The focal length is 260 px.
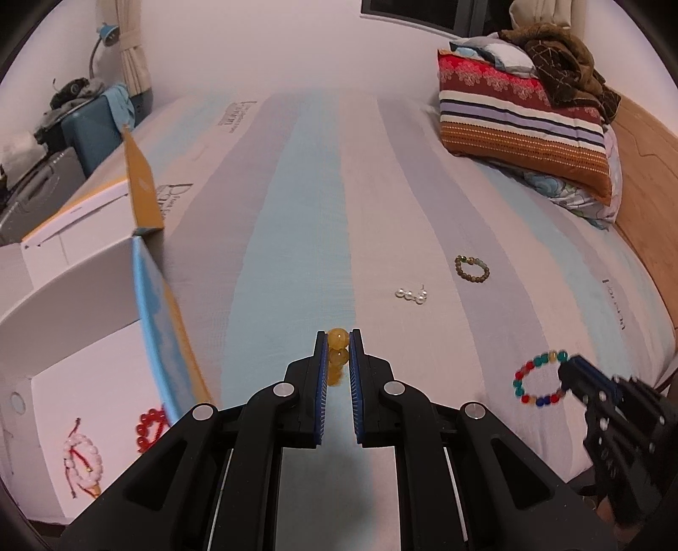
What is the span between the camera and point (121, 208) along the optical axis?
0.329 m

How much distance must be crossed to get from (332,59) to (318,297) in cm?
104.9

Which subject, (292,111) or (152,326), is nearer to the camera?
(152,326)

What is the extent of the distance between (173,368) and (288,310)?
0.524 feet

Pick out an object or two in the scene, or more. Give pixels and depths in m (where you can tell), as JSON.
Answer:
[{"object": "brown-green bracelet", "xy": [470, 267]}, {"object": "blue suitcase", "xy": [91, 135]}, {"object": "striped pillow", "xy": [522, 123], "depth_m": 0.551}, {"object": "red bracelet", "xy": [148, 429]}, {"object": "yellow bead bracelet", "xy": [337, 338]}, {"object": "open blue-and-yellow box", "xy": [168, 338], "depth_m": 0.181}]

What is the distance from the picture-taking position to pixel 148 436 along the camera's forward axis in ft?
0.589

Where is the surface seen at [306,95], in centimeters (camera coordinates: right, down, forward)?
(-12.6, -75.0, 86.9)

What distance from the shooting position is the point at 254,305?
298mm

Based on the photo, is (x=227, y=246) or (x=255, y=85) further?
(x=255, y=85)

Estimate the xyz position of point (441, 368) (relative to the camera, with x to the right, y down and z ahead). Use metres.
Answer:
(0.119, 0.102, 0.267)

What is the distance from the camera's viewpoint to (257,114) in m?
0.745

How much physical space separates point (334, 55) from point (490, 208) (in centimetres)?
88.6

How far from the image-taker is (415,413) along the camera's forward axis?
0.211 ft

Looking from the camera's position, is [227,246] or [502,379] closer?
[502,379]

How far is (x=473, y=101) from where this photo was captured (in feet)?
1.963

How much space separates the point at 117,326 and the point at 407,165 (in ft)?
2.225

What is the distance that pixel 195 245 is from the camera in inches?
14.01

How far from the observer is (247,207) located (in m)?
0.426
